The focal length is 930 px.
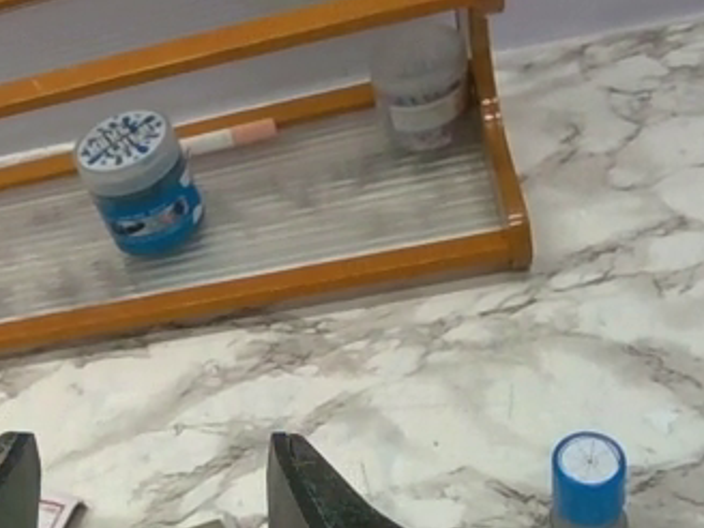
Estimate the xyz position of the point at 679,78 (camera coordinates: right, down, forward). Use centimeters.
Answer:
(20.2, -11.5, 64.1)

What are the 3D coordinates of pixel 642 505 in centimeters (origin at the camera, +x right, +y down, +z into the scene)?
(12.7, 10.8, 43.3)

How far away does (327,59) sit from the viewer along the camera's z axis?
666 mm

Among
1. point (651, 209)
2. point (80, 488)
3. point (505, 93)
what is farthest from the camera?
point (505, 93)

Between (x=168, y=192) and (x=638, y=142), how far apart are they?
285 mm

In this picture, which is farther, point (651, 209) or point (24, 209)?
point (24, 209)

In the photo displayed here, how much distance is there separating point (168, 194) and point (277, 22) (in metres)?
0.14

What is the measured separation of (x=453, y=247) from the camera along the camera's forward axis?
1.768 feet

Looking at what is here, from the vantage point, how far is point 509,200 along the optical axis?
535 mm

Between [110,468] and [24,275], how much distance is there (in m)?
0.19

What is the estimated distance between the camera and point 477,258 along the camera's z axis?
533 mm

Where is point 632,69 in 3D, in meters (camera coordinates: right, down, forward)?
(0.177, -0.125, 0.657)

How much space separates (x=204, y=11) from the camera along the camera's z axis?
595 mm

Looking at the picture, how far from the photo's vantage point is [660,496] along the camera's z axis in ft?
1.43

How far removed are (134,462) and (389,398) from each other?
0.14 metres

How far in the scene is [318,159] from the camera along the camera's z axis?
2.084 feet

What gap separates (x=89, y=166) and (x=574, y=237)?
285 millimetres

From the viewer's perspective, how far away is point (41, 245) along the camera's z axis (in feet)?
2.10

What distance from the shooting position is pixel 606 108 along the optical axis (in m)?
0.63

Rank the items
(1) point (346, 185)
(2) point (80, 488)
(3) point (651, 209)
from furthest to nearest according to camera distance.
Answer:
1. (1) point (346, 185)
2. (3) point (651, 209)
3. (2) point (80, 488)

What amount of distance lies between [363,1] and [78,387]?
10.67 inches

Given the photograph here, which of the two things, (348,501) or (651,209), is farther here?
(651,209)

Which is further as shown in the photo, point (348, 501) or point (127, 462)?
point (127, 462)
